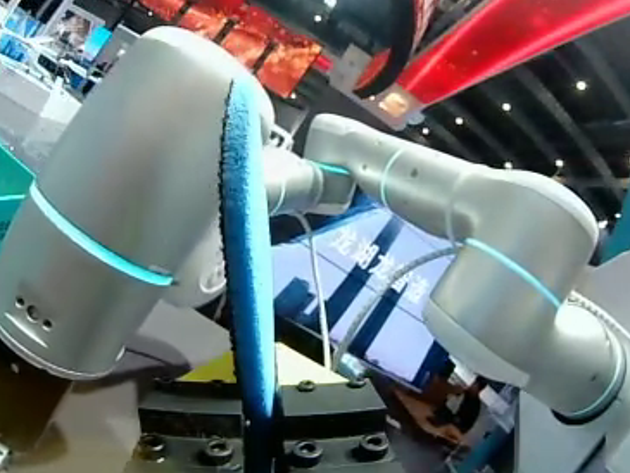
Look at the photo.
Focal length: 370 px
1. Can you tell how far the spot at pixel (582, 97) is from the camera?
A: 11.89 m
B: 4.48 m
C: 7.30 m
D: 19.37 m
B
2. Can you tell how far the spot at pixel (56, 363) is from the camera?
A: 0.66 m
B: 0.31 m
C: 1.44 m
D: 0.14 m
D
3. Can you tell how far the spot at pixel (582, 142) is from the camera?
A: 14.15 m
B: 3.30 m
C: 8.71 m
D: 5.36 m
D
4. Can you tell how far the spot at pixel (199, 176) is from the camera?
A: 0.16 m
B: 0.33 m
A
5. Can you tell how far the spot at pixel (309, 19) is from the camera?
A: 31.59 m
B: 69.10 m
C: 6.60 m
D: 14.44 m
C
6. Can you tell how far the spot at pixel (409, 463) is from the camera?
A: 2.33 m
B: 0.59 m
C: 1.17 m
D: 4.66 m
A
